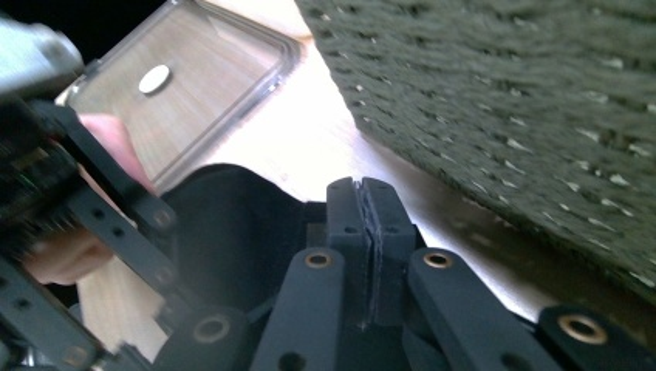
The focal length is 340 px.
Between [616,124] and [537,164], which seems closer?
[616,124]

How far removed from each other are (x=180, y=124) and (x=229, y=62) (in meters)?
0.071

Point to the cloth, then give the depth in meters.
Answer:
(232, 224), 0.163 meters

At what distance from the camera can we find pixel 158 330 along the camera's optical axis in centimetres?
17.9

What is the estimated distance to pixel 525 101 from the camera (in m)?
0.083

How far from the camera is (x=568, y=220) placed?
10.5 centimetres

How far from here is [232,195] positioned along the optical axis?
0.569ft

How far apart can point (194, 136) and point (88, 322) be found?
0.464 feet

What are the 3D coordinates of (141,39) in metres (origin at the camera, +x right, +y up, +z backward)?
(-0.239, 0.187, -0.429)

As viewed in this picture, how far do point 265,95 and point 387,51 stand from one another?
0.154 m

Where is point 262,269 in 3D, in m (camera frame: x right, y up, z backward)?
(-0.029, -0.038, -0.150)

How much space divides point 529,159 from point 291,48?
0.216m

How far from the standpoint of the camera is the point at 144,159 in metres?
0.276

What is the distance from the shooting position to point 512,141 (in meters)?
0.098

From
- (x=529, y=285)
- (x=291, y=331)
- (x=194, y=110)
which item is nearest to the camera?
(x=291, y=331)

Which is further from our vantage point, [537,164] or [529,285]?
[529,285]

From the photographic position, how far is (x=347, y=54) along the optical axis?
0.452 feet

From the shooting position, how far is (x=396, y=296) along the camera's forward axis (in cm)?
7.9
